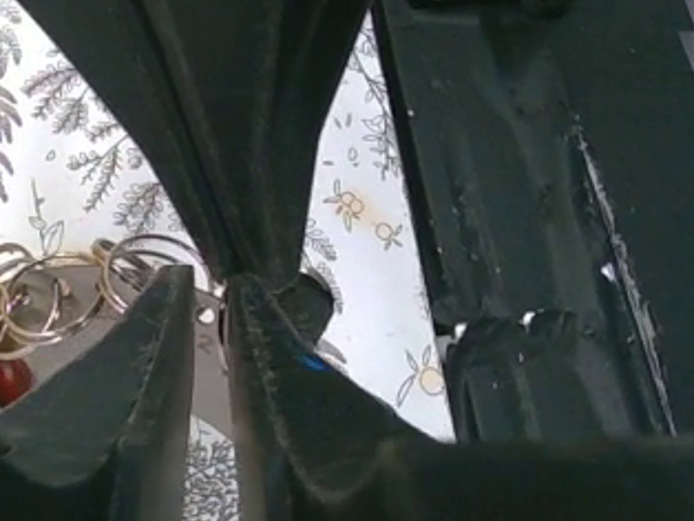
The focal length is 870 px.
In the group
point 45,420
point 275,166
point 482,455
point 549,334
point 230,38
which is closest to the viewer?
point 482,455

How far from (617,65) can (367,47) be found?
0.322 ft

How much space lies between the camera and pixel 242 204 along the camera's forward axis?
13.4 cm

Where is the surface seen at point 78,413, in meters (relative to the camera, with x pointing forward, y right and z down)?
(0.083, -0.026, 0.015)

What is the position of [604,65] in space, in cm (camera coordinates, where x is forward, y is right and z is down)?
(34.6, 9.8, -7.6)

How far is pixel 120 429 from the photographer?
0.264 feet

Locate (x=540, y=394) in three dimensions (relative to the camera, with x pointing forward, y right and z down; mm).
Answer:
(292, 60, 42)

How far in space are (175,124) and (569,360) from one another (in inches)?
8.14

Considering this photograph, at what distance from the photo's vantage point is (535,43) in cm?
34.4

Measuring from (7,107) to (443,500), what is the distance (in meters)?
0.29

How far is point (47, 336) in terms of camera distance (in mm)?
180

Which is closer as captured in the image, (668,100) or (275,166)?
(275,166)

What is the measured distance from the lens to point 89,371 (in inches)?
3.75

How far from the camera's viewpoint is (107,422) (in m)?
0.08

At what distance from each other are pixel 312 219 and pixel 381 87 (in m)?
0.06

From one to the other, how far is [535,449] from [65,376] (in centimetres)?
7.0

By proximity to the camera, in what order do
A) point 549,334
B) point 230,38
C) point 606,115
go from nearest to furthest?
point 230,38 < point 549,334 < point 606,115

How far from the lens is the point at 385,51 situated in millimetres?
331

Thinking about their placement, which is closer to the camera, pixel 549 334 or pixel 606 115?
pixel 549 334

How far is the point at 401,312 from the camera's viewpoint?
290mm

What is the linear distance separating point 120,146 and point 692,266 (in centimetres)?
20.2

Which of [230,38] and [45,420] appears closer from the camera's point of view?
[45,420]

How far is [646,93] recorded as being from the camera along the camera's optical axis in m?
0.34
